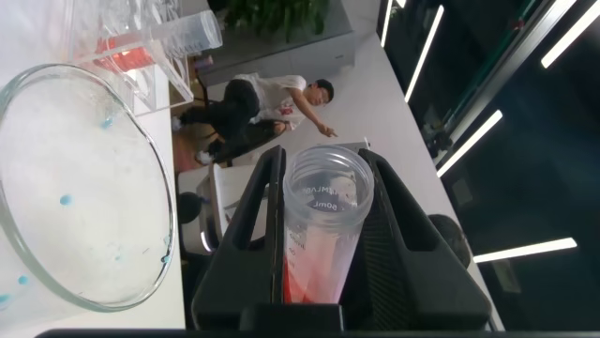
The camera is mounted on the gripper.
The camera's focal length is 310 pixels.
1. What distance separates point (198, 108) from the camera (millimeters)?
2173 mm.
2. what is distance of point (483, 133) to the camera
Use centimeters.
370.6 cm.
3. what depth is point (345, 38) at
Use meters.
3.193 m.
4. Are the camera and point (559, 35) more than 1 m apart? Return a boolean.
True
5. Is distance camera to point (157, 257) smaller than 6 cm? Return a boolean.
False
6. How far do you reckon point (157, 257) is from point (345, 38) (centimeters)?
343.7 cm.
